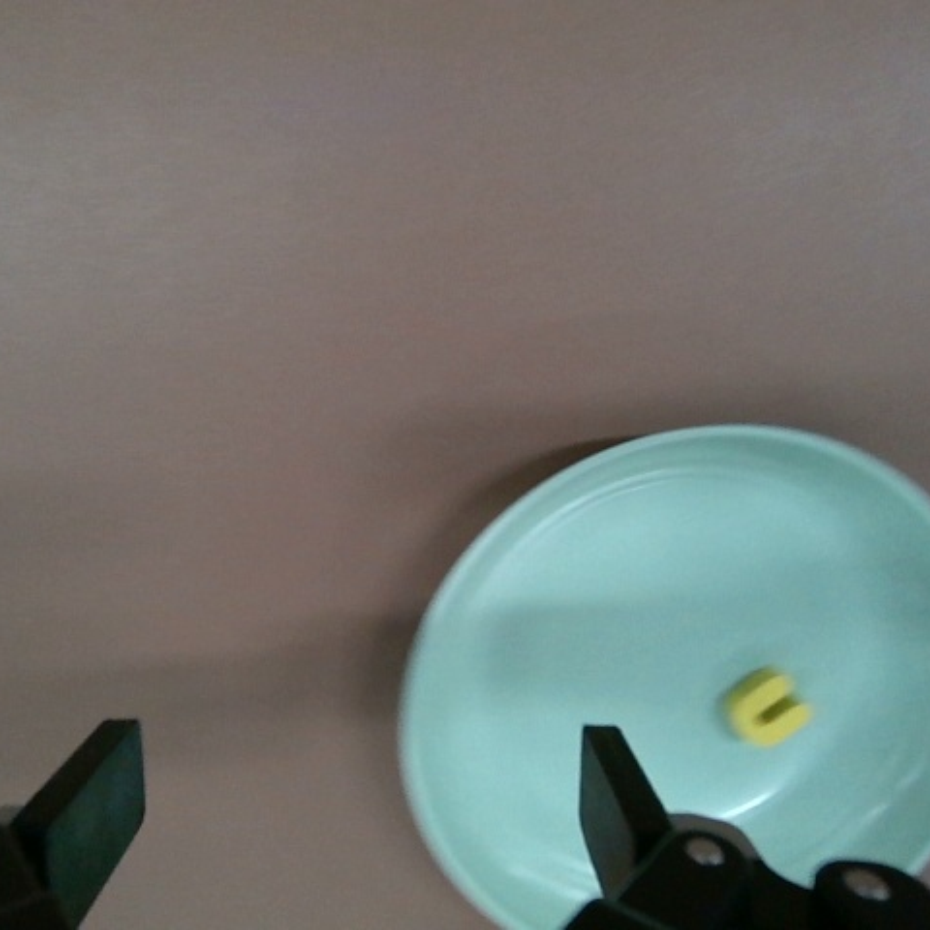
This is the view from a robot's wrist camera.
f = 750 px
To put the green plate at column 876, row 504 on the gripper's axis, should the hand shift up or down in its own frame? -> up
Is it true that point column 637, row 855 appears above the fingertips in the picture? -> no
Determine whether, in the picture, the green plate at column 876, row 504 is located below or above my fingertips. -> above
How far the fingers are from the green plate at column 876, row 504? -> 18.4 centimeters
